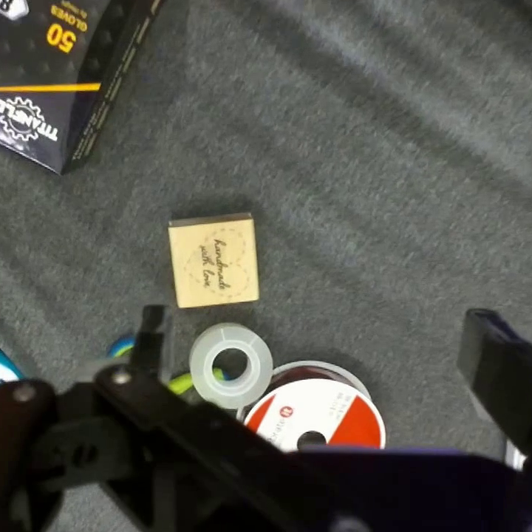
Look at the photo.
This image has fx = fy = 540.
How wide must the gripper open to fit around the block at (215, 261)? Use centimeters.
about 5.1 centimeters
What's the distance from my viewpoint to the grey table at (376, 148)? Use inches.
about 12.9 inches
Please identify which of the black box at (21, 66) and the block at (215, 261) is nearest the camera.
the black box
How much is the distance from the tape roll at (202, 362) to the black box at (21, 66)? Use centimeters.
about 19.4 centimeters
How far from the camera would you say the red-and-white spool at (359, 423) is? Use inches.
about 14.0 inches
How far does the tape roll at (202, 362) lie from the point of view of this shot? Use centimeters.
about 34.0 centimeters
